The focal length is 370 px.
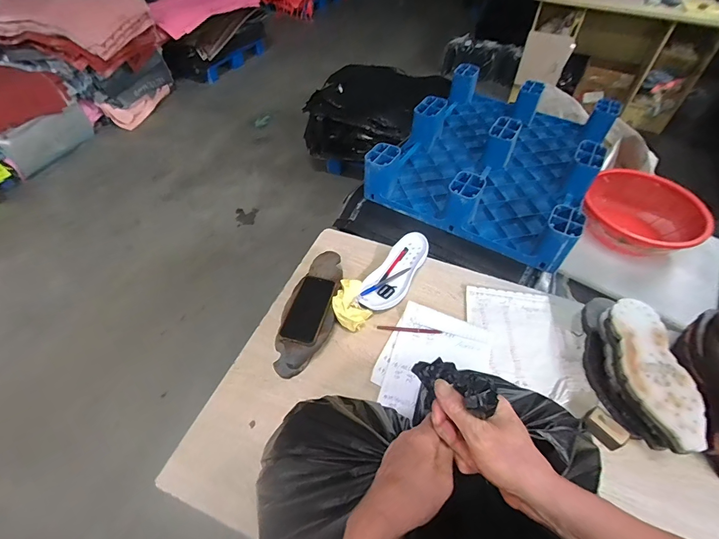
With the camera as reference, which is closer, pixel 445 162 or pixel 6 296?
pixel 445 162

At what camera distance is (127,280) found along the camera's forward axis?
5.737 ft

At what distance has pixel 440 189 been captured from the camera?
1143 millimetres

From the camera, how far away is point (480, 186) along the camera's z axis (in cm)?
100.5

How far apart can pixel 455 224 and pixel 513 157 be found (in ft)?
1.39

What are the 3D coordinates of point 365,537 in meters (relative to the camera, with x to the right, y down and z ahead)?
(0.005, 0.243, 0.333)

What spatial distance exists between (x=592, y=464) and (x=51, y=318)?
203.1 centimetres

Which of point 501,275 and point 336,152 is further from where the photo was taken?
point 336,152

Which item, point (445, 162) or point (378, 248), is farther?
point (445, 162)

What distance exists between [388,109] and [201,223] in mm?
1204

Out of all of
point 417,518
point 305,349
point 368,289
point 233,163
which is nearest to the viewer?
point 417,518

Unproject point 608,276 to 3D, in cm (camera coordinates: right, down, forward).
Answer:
(84.2, 2.3, 124.0)

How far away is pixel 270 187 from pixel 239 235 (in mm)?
481

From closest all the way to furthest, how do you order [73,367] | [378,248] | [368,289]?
1. [368,289]
2. [378,248]
3. [73,367]

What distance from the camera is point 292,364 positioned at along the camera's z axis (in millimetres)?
723

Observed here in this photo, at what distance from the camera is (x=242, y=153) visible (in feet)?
8.12

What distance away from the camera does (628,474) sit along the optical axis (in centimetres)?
63.6

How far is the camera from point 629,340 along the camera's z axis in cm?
67.3

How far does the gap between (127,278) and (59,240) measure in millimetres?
496

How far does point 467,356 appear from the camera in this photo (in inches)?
30.43

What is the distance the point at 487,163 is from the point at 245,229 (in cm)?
132.4

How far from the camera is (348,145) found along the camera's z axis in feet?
6.72

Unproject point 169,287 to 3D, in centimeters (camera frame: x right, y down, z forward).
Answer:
(-90.3, 8.6, 173.9)
